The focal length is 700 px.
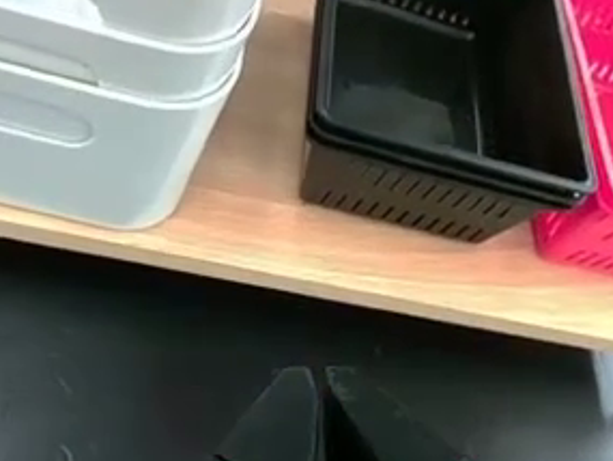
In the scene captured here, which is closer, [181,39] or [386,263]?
[181,39]

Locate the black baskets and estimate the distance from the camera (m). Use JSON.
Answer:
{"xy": [431, 78], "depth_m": 0.373}

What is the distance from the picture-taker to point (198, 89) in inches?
8.43

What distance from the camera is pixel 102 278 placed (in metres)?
0.313

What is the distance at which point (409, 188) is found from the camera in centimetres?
28.3

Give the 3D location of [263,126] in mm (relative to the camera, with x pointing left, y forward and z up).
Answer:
(20, 329, 47)

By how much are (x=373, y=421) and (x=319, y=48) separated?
21.6cm

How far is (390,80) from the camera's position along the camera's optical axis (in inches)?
14.31

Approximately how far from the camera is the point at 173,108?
21.6cm

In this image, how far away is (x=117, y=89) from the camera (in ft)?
0.689

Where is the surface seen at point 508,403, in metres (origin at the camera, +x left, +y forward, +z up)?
(-0.099, 0.345, -0.085)

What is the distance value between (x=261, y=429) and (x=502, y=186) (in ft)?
0.688

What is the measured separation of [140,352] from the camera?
299 millimetres

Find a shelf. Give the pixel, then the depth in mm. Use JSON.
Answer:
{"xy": [444, 266], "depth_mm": 313}

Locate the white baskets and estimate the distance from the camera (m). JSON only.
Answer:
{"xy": [13, 33], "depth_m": 0.196}

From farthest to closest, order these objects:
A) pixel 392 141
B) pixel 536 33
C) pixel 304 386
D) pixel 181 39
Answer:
pixel 536 33 > pixel 392 141 > pixel 181 39 > pixel 304 386

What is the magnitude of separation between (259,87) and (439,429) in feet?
0.596

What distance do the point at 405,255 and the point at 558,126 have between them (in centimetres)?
8.3

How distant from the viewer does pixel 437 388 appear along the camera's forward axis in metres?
0.337
